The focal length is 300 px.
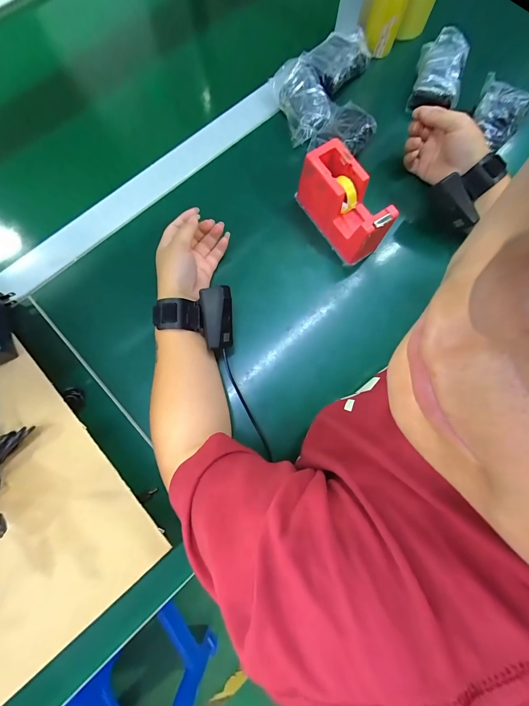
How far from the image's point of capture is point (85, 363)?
0.374 meters

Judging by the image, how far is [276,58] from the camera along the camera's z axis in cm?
59.4

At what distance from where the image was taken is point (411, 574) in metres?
0.128

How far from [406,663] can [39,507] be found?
31.9cm

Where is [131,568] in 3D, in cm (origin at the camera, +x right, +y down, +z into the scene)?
(-12.3, 19.9, 27.4)

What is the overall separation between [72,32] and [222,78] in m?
0.747

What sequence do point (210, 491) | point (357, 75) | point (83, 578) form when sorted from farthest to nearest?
point (357, 75), point (83, 578), point (210, 491)

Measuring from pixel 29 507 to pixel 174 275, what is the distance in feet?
0.878

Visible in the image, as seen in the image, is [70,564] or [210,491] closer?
[210,491]

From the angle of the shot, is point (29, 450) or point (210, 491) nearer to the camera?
point (210, 491)

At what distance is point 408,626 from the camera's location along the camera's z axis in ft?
0.378

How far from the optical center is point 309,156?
0.356 m

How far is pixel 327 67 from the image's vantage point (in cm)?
42.0

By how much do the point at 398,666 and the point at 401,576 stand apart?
1.12 inches

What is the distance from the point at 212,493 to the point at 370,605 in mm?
125

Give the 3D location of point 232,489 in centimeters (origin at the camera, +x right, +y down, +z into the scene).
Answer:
(-2.4, 10.0, 21.5)

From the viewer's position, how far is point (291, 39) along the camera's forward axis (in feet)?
1.727

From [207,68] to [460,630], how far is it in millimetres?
1136

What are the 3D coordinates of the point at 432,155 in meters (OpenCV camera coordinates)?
(0.223, -0.261, 0.392)

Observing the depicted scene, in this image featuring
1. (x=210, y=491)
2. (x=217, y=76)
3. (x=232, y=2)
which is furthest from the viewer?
(x=217, y=76)

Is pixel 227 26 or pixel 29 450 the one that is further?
pixel 227 26

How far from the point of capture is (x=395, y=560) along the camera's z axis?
0.133 metres

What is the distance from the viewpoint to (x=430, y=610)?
4.63 inches
